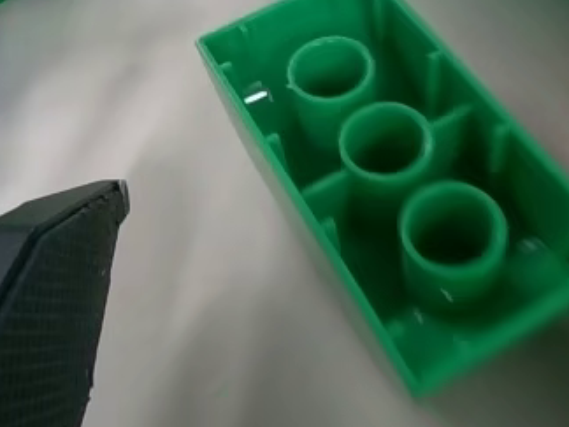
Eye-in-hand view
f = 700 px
is point (x=536, y=406) closer than 5.5 cm to the camera
=> No
What's the distance from my viewpoint to point (x=274, y=166)? Reply in plain English.
=> About 9.1 cm.
How far is it from point (x=76, y=392) over to point (x=58, y=338)? Reply in plain English.
=> Looks like 0.9 cm.
Distance of point (x=194, y=148) from the lens? Reply in plain English.
=> Its depth is about 12.5 cm.
